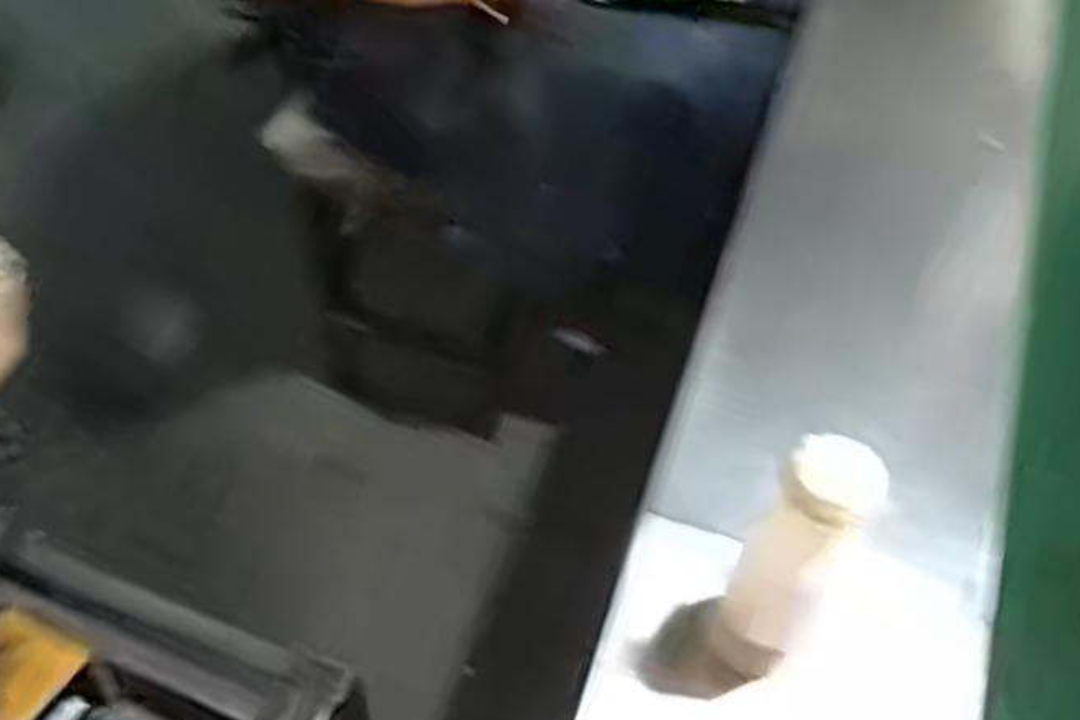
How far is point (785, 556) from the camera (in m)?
0.58
